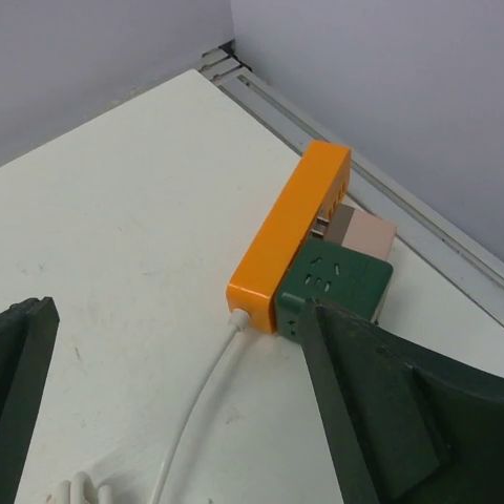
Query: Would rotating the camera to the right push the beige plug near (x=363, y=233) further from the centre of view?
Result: no
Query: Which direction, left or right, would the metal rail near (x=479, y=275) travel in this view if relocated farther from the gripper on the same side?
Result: right
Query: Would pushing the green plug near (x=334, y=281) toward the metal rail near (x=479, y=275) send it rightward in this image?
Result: yes
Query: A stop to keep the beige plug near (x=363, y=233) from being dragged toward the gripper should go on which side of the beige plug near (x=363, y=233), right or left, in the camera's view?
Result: left
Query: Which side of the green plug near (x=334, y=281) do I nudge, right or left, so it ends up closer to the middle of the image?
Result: right
